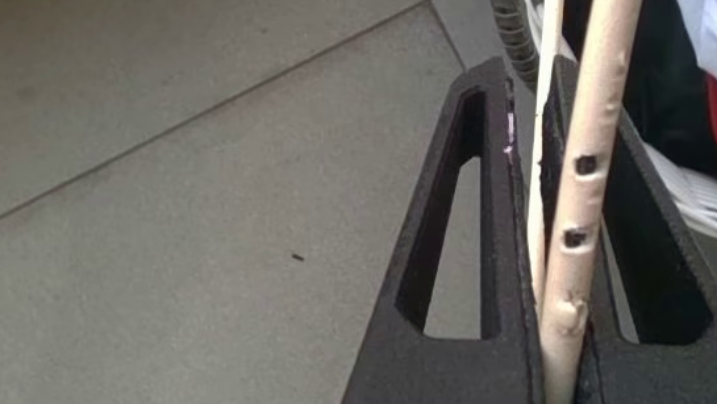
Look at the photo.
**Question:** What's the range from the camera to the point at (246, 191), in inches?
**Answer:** 31.0 in or so.

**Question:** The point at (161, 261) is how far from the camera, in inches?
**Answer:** The depth is 31.3 in.

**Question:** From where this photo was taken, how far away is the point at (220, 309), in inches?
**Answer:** Roughly 31.4 in.

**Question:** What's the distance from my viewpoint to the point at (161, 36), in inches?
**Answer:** About 30.6 in.

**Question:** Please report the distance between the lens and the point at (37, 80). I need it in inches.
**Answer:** It's roughly 31.0 in from the lens.

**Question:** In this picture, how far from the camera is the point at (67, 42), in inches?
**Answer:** 30.8 in, roughly.

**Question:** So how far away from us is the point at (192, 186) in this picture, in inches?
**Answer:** Its depth is about 31.0 in.

